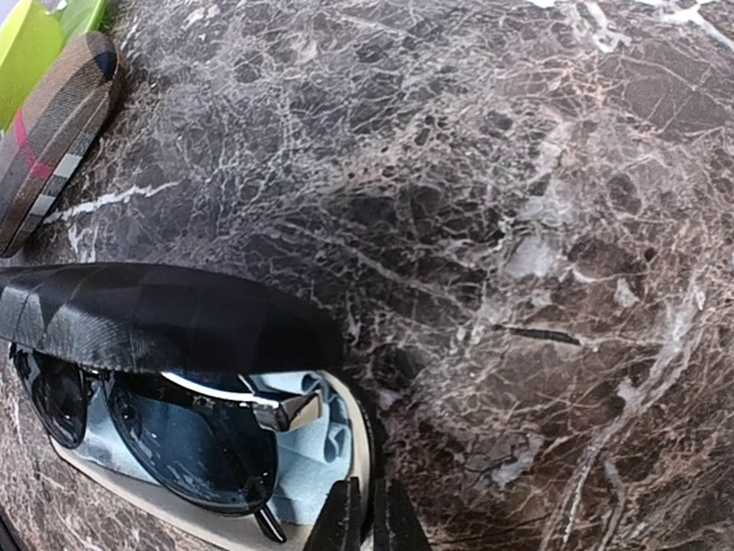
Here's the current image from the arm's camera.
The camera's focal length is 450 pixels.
The striped black lid near (142, 316) has a depth from the camera of 7 centimetres.
Relative to the camera, the lime-green case near (16, 57) sits at a depth of 21 centimetres.
The image puts pixel (209, 116) at a depth of 17 centimetres.
By my estimate, pixel (279, 119) is 15 centimetres from the camera.
Along the camera's viewing axis, pixel (692, 196) is 9 centimetres out.
The camera sees pixel (274, 21) at a depth of 16 centimetres.
Pixel (292, 92) and the lime-green case near (16, 57) are 23 centimetres apart.
